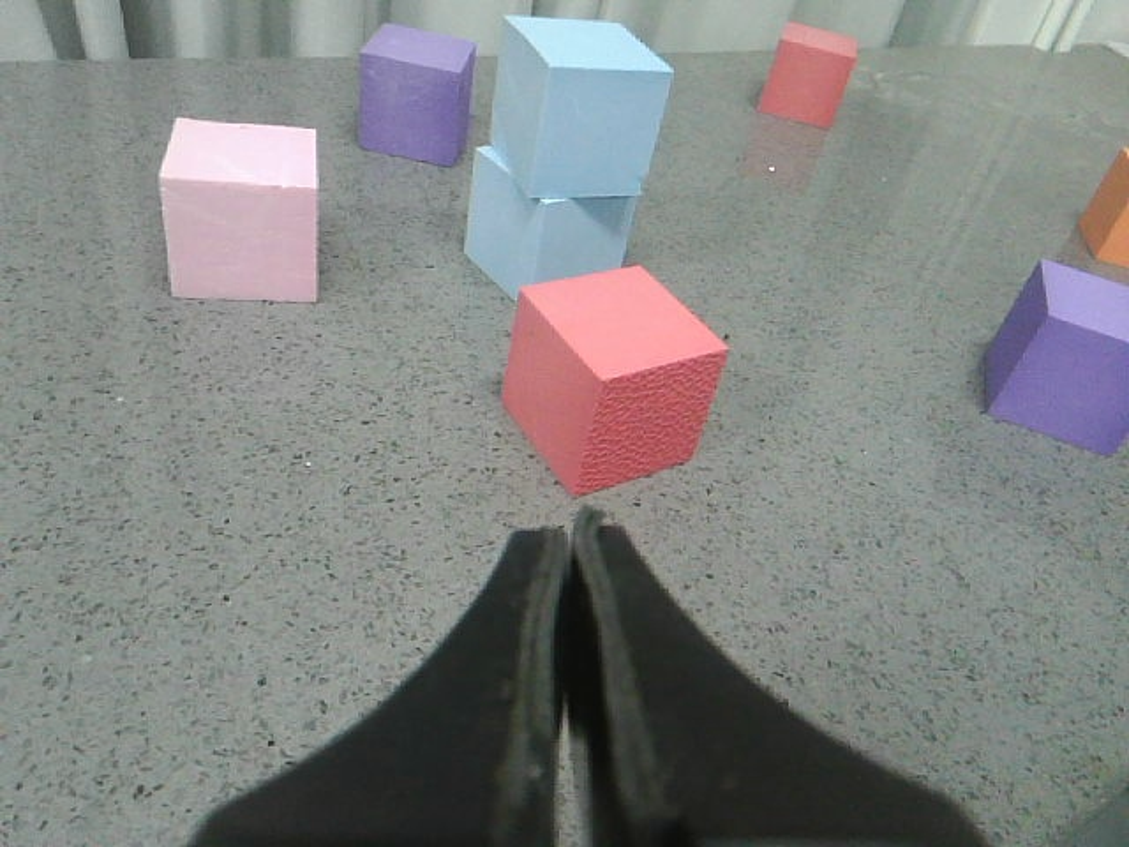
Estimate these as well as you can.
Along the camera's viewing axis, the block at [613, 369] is 12.0 inches out.
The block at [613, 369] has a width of 3.7 inches.
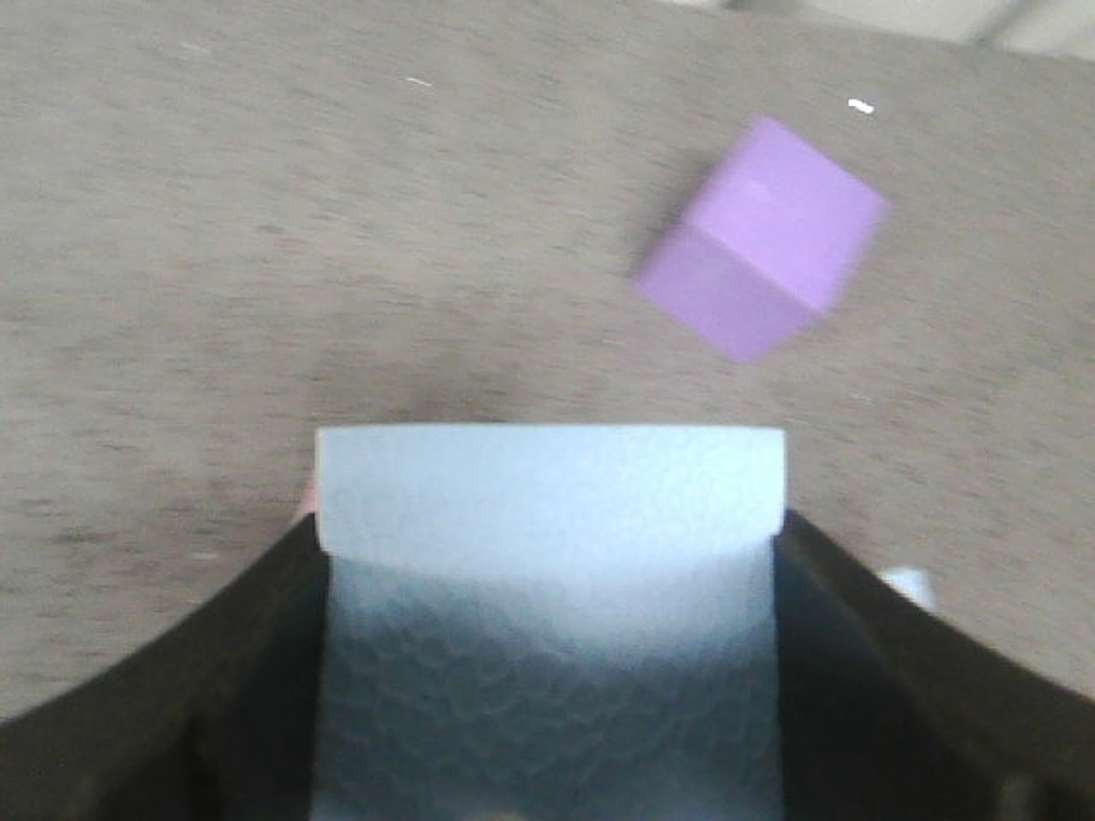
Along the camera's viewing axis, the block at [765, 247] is 11.8 inches out.
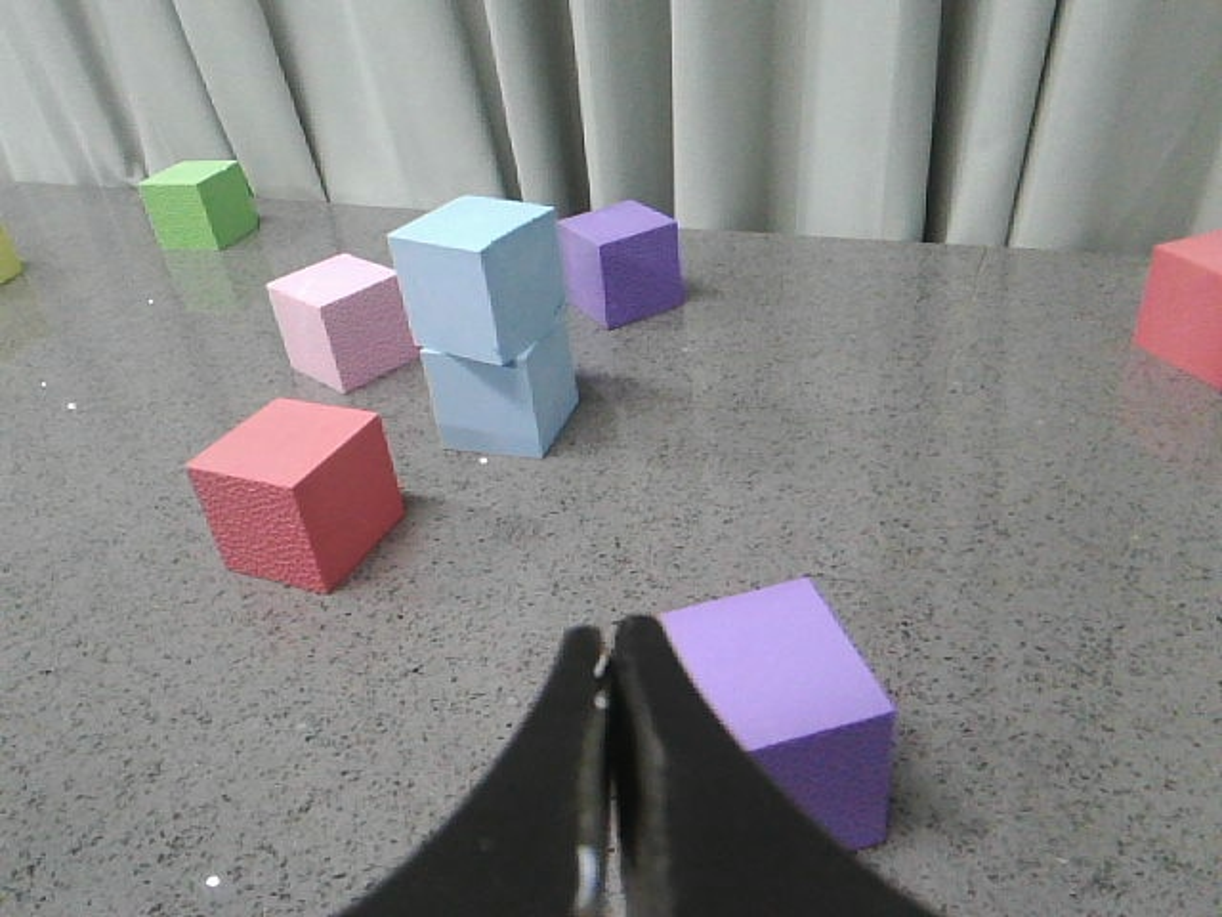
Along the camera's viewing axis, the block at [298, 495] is 15.6 inches out.
